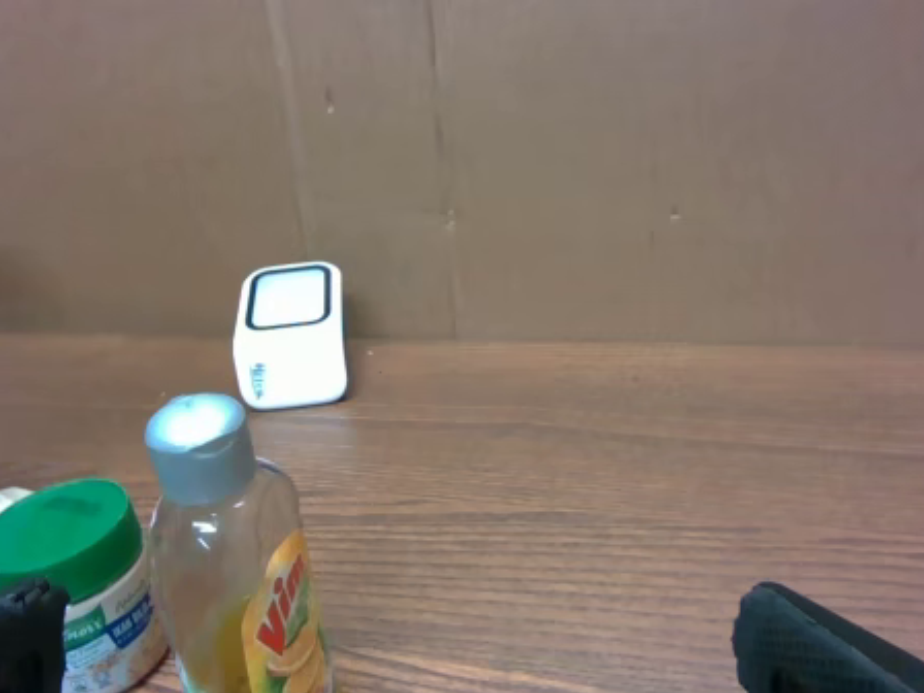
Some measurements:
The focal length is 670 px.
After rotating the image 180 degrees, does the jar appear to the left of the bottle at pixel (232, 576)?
no

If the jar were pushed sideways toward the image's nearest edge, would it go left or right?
left

